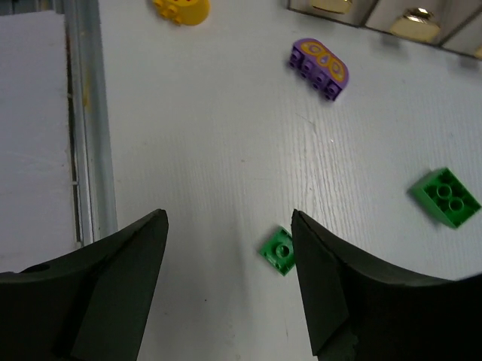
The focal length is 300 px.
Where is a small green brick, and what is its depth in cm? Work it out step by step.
Pixel: (439, 192)
Opposite edges: (425, 176), (465, 221)
Apparent size = sqrt((465 - 425)^2 + (221 - 176)^2) = 60 px
Real size: about 5.2 cm
Distance from the camera = focal length * real size / apparent size = 300 * 5.2 / 60 = 26.0 cm
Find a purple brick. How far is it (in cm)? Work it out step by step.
Pixel: (318, 65)
Opposite edges: (293, 44), (343, 88)
Apparent size = sqrt((343 - 293)^2 + (88 - 44)^2) = 67 px
Real size: about 6.2 cm
Distance from the camera = focal length * real size / apparent size = 300 * 6.2 / 67 = 27.8 cm
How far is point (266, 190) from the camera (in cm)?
29.2
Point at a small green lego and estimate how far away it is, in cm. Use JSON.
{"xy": [276, 250], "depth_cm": 26.7}
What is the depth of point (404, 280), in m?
0.07
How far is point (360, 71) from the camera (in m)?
0.30
